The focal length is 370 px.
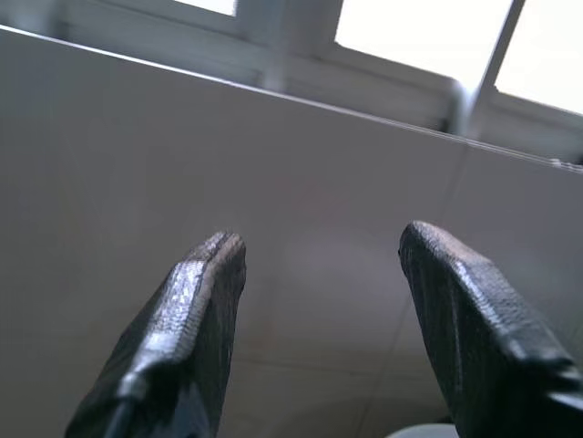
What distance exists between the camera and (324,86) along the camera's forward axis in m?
0.36

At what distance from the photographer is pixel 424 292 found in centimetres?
8.7

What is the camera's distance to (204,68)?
346mm

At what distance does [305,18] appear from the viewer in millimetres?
327

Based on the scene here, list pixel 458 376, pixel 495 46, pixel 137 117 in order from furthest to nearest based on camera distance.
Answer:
pixel 495 46 > pixel 137 117 > pixel 458 376

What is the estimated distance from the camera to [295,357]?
362 mm

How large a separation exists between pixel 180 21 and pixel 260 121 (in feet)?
0.46

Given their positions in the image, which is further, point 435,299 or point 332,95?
point 332,95

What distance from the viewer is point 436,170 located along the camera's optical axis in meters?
0.32

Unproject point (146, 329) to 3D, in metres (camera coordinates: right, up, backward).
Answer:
(-0.024, -0.019, -0.061)

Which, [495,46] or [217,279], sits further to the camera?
[495,46]

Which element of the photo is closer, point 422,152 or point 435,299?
point 435,299

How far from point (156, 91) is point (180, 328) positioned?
0.25 meters

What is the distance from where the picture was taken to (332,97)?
14.34 inches

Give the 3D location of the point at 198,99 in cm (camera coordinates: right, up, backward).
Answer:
(-7.0, 8.6, -27.5)

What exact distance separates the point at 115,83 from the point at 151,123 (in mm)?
36

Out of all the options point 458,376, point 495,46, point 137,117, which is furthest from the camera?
point 495,46

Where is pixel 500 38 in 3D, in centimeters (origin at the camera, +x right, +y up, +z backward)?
(20.0, 16.9, -35.3)

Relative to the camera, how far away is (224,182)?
296 millimetres

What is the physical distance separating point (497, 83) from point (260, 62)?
0.24 meters

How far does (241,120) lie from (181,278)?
0.753ft

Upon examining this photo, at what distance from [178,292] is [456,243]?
0.06 m

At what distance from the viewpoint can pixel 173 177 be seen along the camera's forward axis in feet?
0.95
